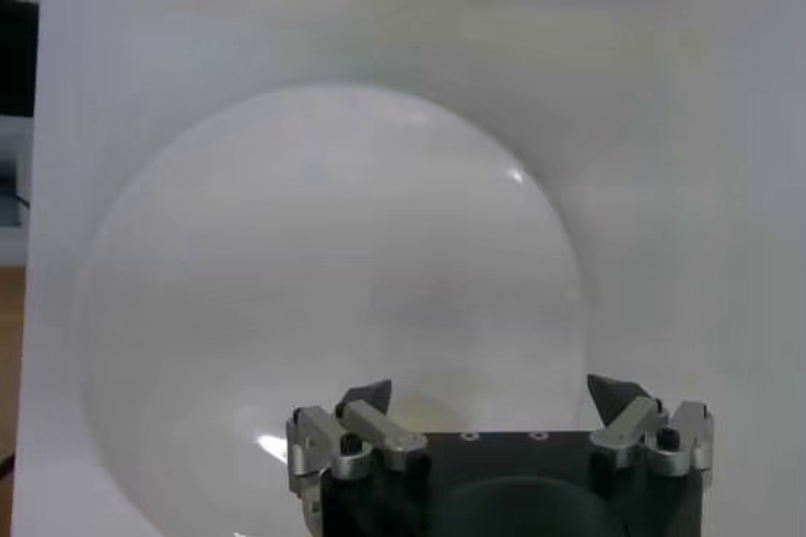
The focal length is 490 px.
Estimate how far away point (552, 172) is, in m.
0.360
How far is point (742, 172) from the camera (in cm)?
39.3
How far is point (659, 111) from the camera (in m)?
0.381
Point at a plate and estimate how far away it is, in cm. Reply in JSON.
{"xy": [294, 292], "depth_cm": 31.6}
